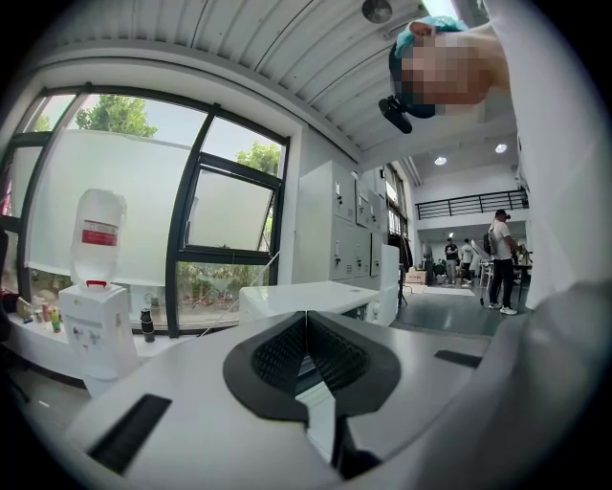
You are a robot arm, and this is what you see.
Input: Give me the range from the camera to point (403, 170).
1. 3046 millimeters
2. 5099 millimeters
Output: 2
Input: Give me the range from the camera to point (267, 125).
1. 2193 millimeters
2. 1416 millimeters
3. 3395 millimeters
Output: 2
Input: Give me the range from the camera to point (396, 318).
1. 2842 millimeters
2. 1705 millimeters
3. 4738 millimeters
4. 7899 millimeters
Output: 2
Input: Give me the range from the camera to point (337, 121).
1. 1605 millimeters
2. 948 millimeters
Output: 1
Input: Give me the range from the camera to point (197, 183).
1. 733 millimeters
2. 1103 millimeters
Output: 2
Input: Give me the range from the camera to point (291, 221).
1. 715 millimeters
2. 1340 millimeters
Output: 2
